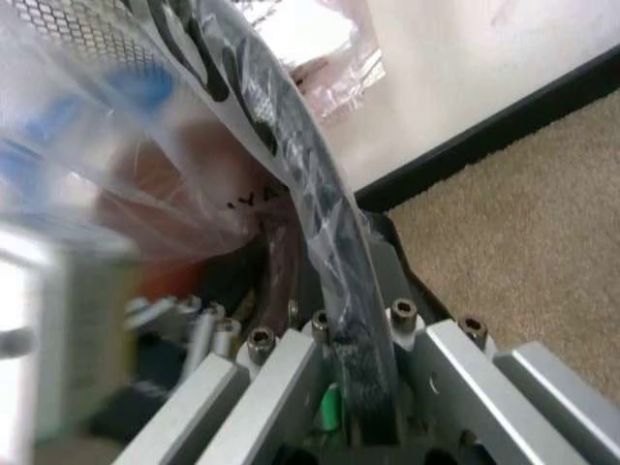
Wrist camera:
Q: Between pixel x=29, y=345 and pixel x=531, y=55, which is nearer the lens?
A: pixel x=29, y=345
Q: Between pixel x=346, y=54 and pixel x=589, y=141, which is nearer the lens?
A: pixel x=346, y=54
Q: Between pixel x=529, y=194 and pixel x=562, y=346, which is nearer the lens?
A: pixel x=562, y=346
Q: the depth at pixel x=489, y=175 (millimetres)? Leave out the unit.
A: 451
